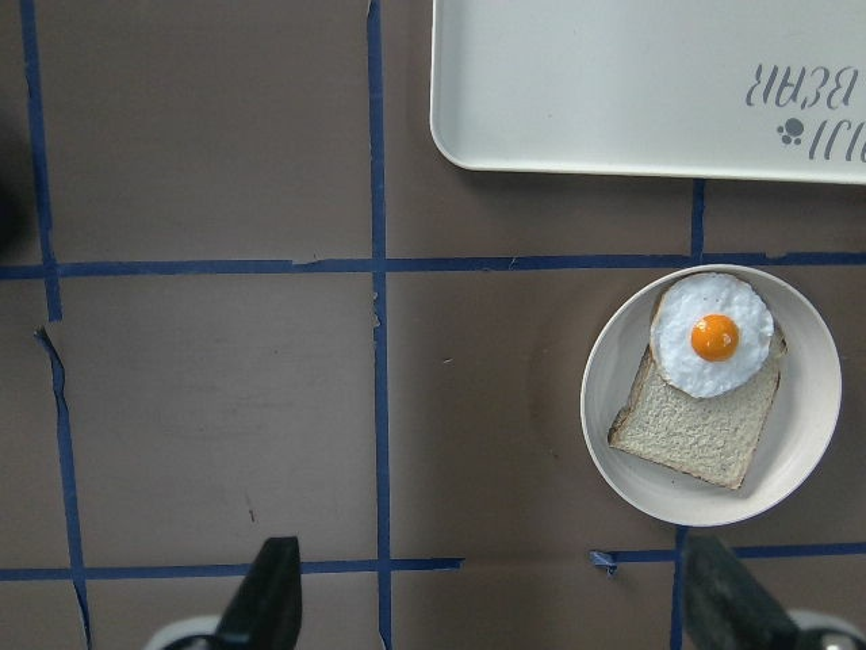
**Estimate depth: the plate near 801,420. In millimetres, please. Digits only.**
481

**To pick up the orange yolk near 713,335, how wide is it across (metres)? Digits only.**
0.032

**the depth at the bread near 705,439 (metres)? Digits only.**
0.475

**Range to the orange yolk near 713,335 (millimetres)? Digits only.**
446

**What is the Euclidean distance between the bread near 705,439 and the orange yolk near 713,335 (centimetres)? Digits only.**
8.4

